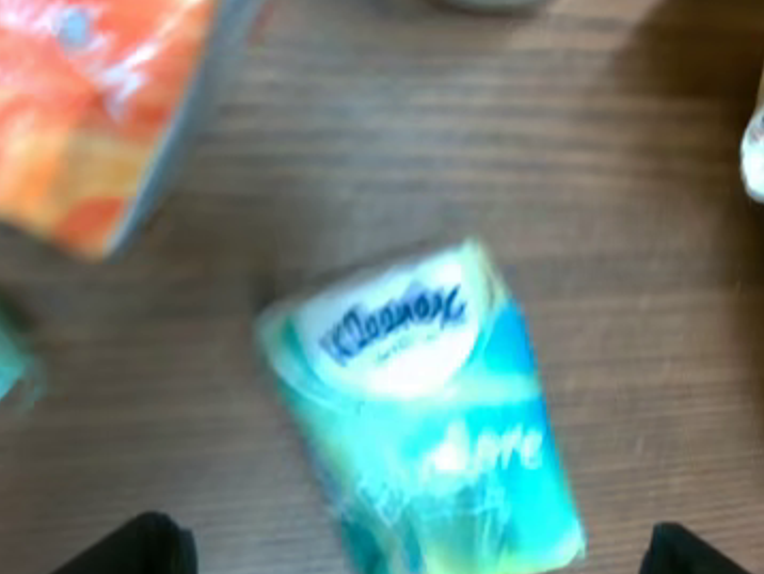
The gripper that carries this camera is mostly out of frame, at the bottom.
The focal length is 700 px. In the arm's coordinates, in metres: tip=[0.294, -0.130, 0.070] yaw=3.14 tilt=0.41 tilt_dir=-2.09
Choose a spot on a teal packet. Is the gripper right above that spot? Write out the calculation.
Teal packet: pixel (398, 351)
Where the gripper would land: (362, 456)
Gap right in the image ≈ 0.007 m
Gap up in the image ≈ 0.021 m
Image right, in the arm's axes = (cos(yaw), sin(yaw)) = (cos(3.14), sin(3.14)) = (-1.000, 0.002)
Image up, in the arm's axes = (-sin(yaw), cos(yaw)) = (-0.002, -1.000)
Move = gap right * image right + gap up * image up = 0.007 * (-1.000, 0.002) + 0.021 * (-0.002, -1.000) = (-0.007, -0.021) m
Target = tip + move = (0.294, -0.130) + (-0.007, -0.021) = (0.287, -0.151) m
Distance to move = sqrt((-0.007)^2 + (-0.021)^2) = 0.022 m
Lined up (within 0.02 m)? 0.022 >= 0.02, so no
